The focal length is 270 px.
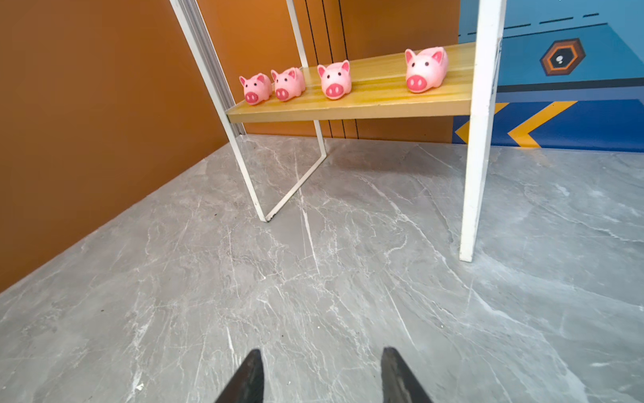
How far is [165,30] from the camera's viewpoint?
2.150ft

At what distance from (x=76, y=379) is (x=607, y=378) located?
0.479 m

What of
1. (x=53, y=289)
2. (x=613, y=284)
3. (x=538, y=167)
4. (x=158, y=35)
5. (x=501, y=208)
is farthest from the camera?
(x=158, y=35)

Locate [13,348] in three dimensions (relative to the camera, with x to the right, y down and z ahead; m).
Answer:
(-0.394, 0.177, 0.339)

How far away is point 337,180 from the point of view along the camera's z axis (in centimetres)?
47.4

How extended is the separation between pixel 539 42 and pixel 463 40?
10.0 cm

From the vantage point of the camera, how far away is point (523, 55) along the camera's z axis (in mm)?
400

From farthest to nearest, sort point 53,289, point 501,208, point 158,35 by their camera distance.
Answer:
point 158,35 → point 53,289 → point 501,208

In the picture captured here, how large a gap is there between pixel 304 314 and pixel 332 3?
0.508 m

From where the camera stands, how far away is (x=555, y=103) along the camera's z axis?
1.336 ft

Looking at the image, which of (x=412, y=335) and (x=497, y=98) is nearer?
(x=412, y=335)

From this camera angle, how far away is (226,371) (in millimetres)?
253

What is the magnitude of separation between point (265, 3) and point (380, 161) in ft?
1.320

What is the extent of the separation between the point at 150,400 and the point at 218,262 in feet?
0.531

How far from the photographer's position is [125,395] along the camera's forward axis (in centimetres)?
25.7

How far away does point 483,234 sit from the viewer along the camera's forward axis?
1.014 feet

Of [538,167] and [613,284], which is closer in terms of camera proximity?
[613,284]

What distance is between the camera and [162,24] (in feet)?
2.131

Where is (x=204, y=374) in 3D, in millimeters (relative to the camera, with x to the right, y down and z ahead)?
(-113, 157, 256)

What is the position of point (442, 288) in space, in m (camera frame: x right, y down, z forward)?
(0.122, 0.083, 0.268)

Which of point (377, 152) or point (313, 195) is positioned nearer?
point (313, 195)

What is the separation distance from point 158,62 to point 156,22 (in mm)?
80

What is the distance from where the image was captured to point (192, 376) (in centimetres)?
25.7
